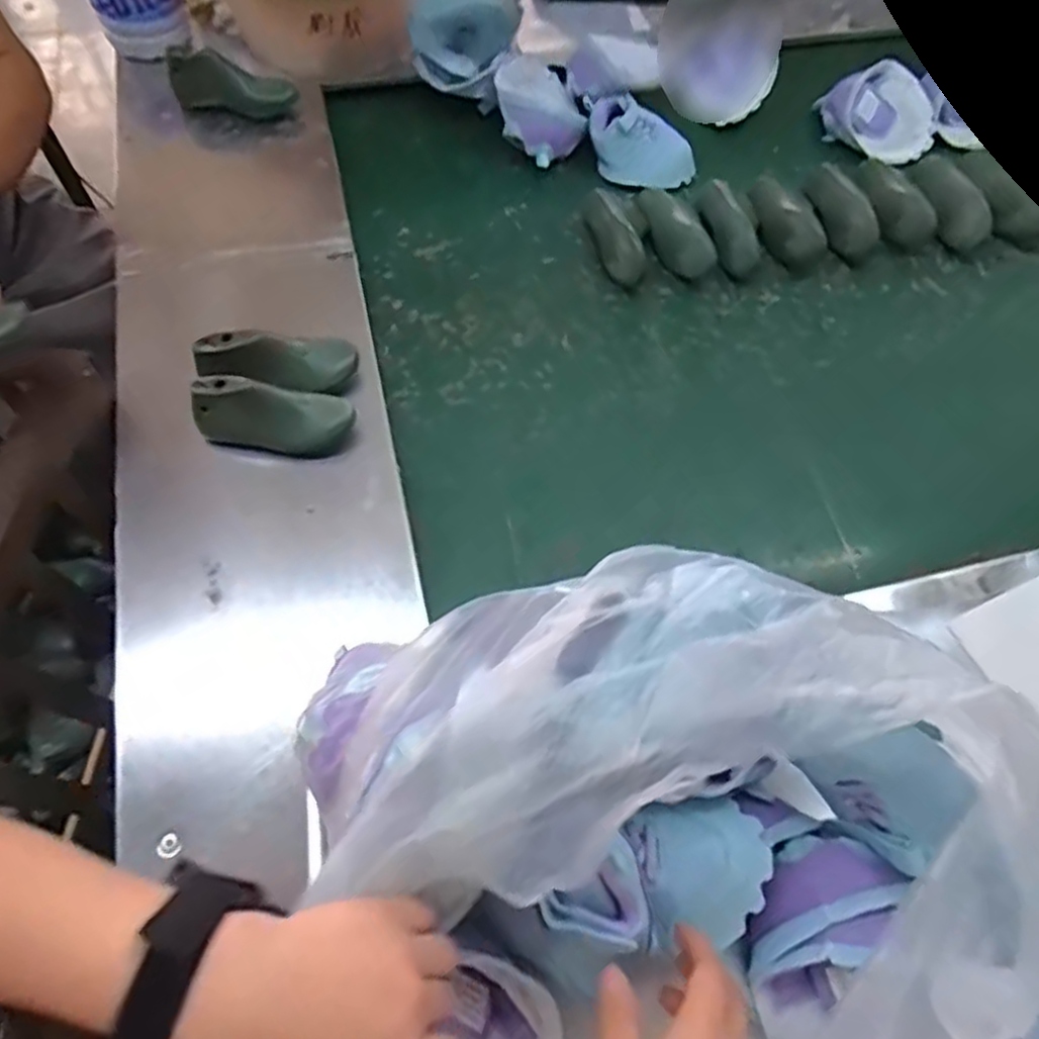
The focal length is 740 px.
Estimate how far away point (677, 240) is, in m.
0.817
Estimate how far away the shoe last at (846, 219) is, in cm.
86.3
